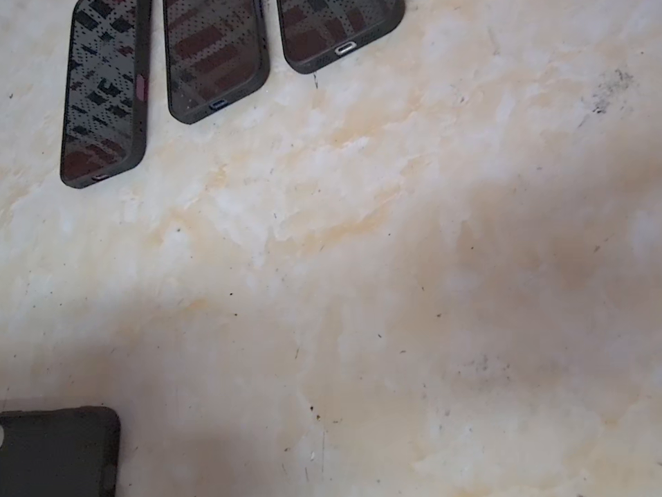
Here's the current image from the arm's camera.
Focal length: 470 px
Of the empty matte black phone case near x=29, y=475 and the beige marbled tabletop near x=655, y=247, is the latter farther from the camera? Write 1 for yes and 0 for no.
0
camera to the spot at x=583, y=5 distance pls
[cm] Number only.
20.9
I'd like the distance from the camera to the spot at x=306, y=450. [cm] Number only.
21.9
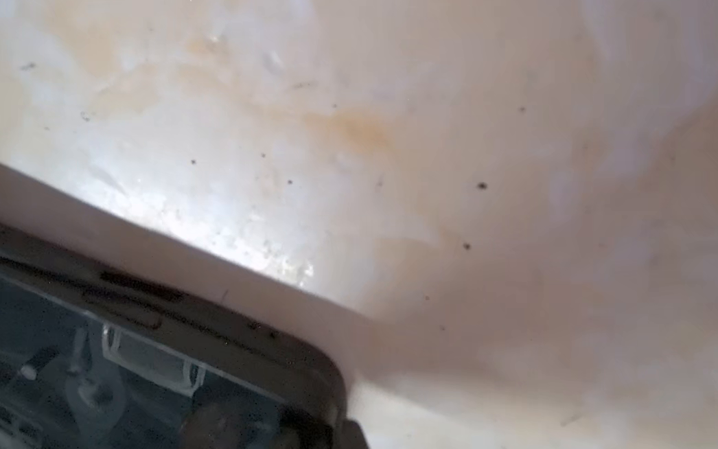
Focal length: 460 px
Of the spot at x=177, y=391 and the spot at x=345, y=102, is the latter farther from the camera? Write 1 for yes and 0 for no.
0
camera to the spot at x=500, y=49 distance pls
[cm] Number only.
7.9
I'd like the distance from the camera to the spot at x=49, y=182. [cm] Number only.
9.7
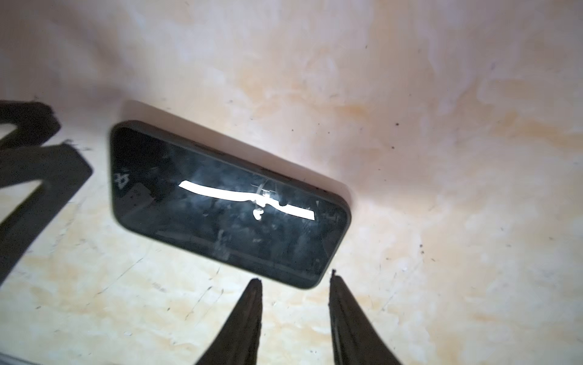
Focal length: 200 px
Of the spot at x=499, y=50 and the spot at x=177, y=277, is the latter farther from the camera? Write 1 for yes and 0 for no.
1
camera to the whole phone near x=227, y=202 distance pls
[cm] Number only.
13.2
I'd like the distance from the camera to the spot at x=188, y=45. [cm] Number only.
10.8
